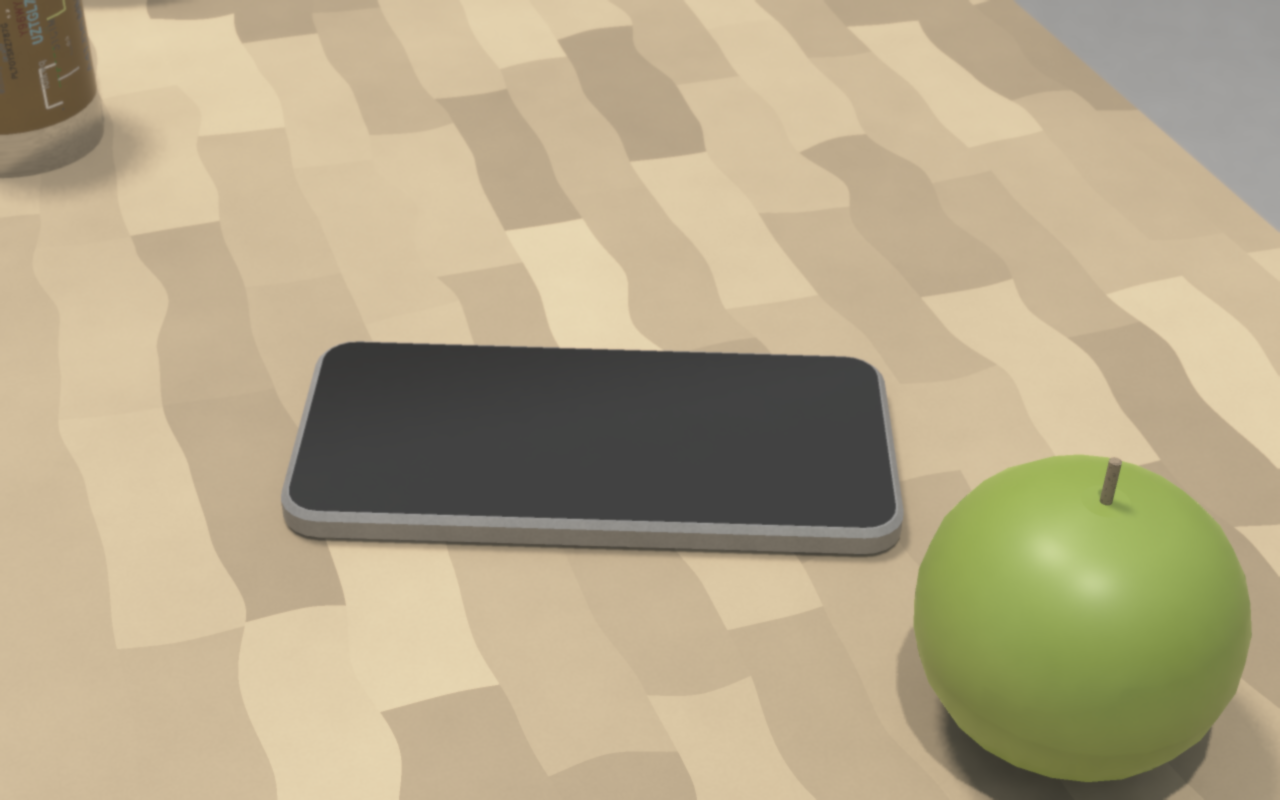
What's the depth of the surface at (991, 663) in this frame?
about 35.3 cm
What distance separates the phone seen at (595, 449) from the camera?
about 45.3 cm
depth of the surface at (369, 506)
about 43.4 cm
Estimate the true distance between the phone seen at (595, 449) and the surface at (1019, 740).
about 13.9 cm
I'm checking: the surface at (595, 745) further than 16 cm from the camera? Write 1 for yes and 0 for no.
1
